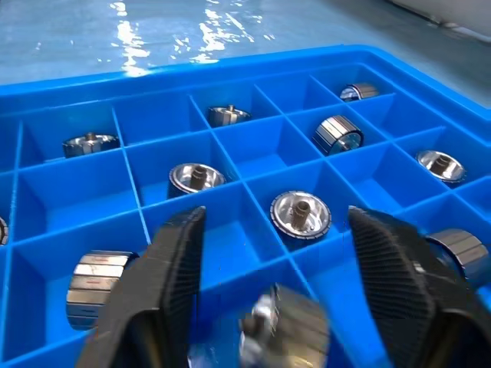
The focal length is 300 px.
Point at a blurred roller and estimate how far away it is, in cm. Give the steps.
Position in the image: (284, 333)
Endpoints: (241, 325), (327, 325)
Span in the image = 327 - 241 = 86 px
True span ≈ 2.8 cm
Distance from the camera = focal length · true span / span in the image = 300 · 2.8 / 86 = 9.8 cm
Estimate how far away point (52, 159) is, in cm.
20.1
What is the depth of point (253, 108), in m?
0.242
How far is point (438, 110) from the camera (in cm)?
22.1
